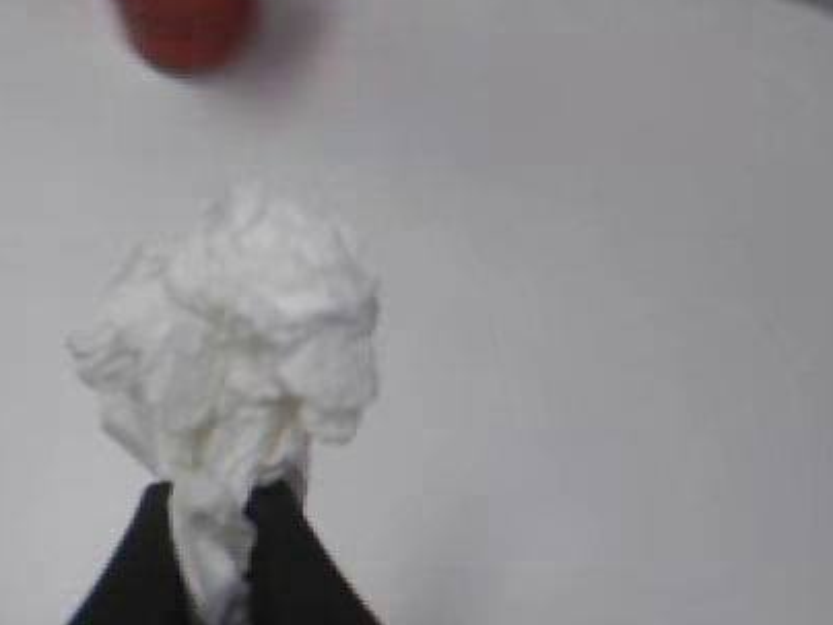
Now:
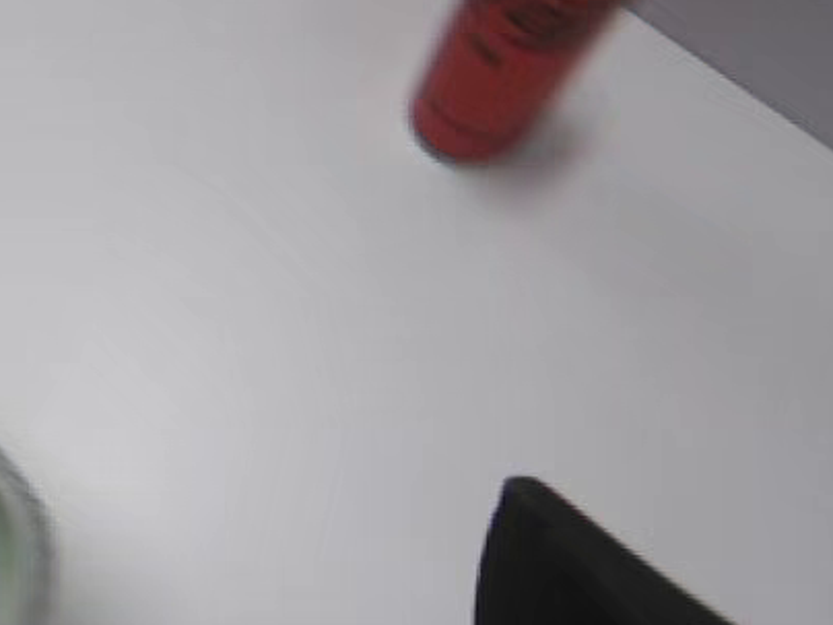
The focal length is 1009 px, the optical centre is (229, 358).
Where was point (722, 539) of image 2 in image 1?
[631, 468]
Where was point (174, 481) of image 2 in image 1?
out of view
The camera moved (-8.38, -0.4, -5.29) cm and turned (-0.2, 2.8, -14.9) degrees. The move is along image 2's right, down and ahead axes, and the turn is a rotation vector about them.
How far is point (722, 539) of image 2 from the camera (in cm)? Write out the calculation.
Same point in image 1: (631, 468)
Lens distortion: small
Without the rotation = (631, 468) rotated by (0.2, -2.8, 14.9) degrees = (535, 554)
Disparity in x = 535 - 722 = -187 px
Pixels from centre = 535 - 229 = 306 px
Depth = (focal length * move right - pixels from centre * move ahead) / disparity = (1009 * (-8.38) - 306 * (-5.29)) / (-187) = (-8455.42 - (-1618.74)) / (-187) = -6836.68 / (-187) = 36.6 cm
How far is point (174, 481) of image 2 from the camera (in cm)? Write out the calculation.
Same point in image 1: out of view, so can't triangulate
Estimated depth ≈ 37.3 cm
